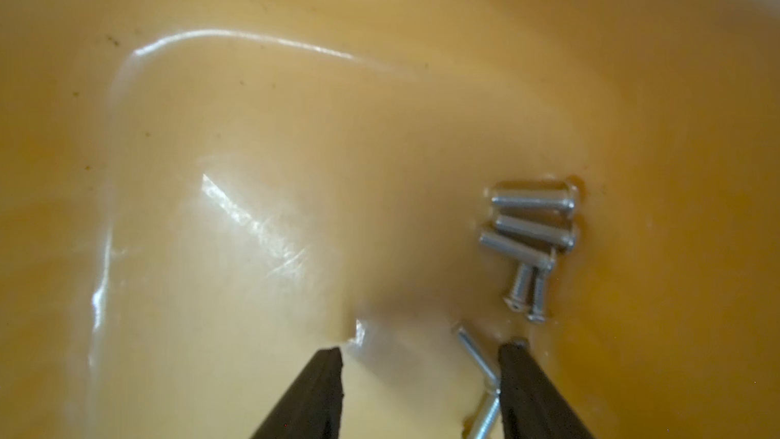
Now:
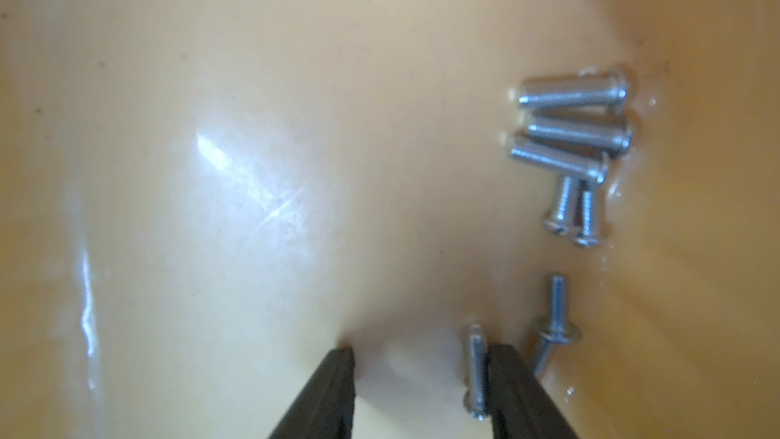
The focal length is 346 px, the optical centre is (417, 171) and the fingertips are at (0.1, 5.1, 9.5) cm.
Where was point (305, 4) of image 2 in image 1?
[324, 109]
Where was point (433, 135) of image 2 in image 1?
[418, 221]
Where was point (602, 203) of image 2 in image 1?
[550, 289]
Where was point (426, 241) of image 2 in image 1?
[405, 305]
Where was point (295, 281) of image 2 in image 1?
[287, 328]
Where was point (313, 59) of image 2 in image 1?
[323, 151]
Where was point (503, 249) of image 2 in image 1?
[467, 316]
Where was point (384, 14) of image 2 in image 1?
[386, 124]
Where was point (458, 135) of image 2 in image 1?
[438, 223]
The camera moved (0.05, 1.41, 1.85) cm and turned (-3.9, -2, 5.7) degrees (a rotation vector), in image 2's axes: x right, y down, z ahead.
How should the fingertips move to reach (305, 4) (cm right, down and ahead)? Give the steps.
Match in image 1: (324, 109)
Lens distortion: small
Corrected for the turn = (324, 109) rotated by (3.9, 2, -5.7) degrees = (329, 94)
Shift in y = 94 - 4 = 90 px
Pixels from centre = 94 - 171 = -77 px
Depth = (focal length * move down - pixels from centre * move ahead) / shift = (346 * 1.41 - (-77) * 1.85) / 90 = (487.86 - (-142.45)) / 90 = 630.31 / 90 = 7.0 cm
Right of the camera ~ -2.3 cm
Down from the camera ~ -3.2 cm
Offset = (right, down, depth) - fingertips = (-2.3, -3.2, 7.0) - (0.1, 5.1, 9.5) = (-2.4, -8.3, -2.5) cm
Is that point where the fingertips would close? no
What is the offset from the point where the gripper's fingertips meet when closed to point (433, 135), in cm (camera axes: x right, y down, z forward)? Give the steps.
Match in image 1: (418, 221)
Lens distortion: small, but non-square pixels can throw off triangulation
Estimated depth ~ 8.4 cm
Right of the camera = (x - centre x) * depth / focal length = (433 - 417) * 8.4 / 346 = 0.4 cm
Down from the camera = (y - centre y) * depth / focal length = (135 - 171) * 8.4 / 346 = -0.9 cm
Offset = (right, down, depth) - fingertips = (0.4, -0.9, 8.4) - (0.1, 5.1, 9.5) = (0.3, -6.0, -1.1) cm
Is that point where the fingertips would close? no
